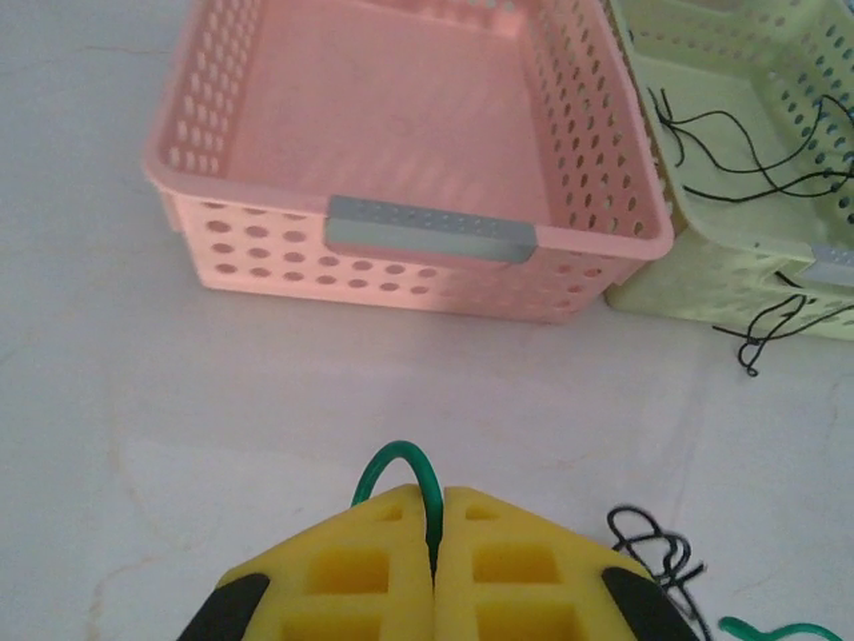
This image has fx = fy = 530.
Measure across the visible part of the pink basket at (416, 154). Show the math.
Physical size: about 21.1 cm
Opposite edges: (146, 160), (651, 160)
Size in pixels = 651 - 146 = 505 px
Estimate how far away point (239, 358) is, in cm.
23.7
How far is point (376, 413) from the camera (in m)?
0.239
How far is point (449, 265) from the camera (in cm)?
22.6
